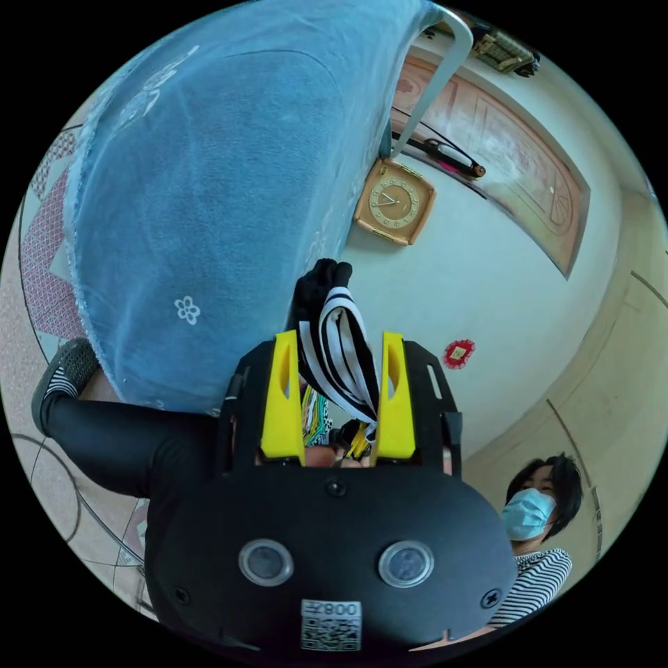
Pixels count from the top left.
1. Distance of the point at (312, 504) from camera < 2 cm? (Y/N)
N
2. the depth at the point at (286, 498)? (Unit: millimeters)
43 mm
